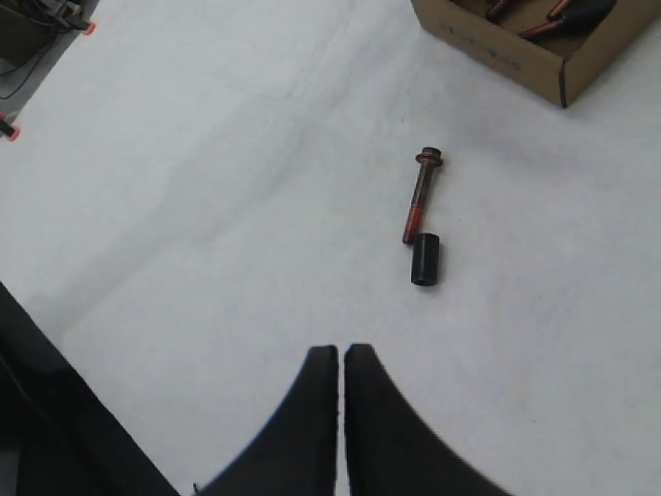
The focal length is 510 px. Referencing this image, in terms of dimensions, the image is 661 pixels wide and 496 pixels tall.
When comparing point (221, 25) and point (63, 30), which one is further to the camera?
point (63, 30)

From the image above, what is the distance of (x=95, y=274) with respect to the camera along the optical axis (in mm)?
502

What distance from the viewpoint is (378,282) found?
1.225 ft

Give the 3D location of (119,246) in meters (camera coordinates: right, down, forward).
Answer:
(-0.214, 0.020, 0.502)

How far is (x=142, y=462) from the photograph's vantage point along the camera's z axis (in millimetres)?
402

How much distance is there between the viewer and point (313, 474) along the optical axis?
0.070 metres

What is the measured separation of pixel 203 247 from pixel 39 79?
2099 millimetres

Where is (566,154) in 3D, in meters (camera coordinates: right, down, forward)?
(0.156, -0.049, 0.349)

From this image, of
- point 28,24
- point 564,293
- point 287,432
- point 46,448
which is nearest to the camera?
point 287,432

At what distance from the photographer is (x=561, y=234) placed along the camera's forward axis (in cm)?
33.2

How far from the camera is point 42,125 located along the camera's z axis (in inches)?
25.18

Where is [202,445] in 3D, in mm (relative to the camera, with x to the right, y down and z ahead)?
(-101, 165, 385)

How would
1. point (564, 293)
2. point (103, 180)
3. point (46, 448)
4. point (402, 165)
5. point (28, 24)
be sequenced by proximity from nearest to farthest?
point (564, 293) → point (402, 165) → point (46, 448) → point (103, 180) → point (28, 24)

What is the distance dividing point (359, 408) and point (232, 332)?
1.110 feet

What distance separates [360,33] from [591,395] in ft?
1.141

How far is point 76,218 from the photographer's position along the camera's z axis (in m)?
0.546

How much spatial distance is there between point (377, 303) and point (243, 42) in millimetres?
325

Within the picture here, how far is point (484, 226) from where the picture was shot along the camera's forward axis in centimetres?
35.5

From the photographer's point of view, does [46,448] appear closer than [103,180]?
Yes

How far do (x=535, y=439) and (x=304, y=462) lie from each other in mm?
269

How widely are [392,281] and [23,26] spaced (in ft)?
7.704

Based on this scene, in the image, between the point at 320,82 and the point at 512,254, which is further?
the point at 320,82

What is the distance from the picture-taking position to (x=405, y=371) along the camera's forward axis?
0.342 metres
